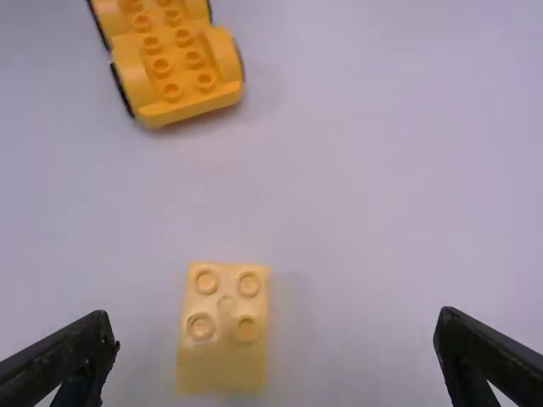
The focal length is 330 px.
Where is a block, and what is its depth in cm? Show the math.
Pixel: (223, 326)
Edges: (179, 327), (267, 330)
Size in the image = sqrt((267 - 179)^2 + (330 - 327)^2) = 88 px
True size: about 3.1 cm
Depth = focal length * true size / size in the image = 330 * 3.1 / 88 = 11.6 cm
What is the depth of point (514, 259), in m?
0.162
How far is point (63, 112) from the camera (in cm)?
17.2
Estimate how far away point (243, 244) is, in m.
0.153
